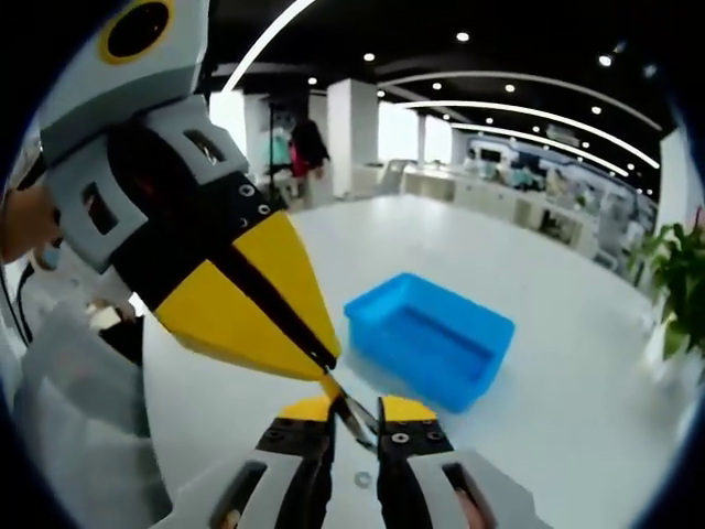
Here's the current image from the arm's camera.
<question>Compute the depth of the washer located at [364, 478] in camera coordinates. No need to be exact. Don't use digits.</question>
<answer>Fourteen centimetres.</answer>
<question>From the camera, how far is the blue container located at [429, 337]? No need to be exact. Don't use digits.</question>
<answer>Twenty-eight centimetres.</answer>
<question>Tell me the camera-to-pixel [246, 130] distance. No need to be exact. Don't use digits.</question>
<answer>Two hundred sixty-four centimetres.</answer>
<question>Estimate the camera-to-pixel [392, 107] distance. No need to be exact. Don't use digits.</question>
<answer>Three hundred forty-one centimetres.</answer>
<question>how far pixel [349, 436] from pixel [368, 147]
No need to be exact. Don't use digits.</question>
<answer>Three hundred seventy-eight centimetres.</answer>
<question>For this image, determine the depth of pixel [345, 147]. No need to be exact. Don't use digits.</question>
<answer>Three hundred ten centimetres.</answer>
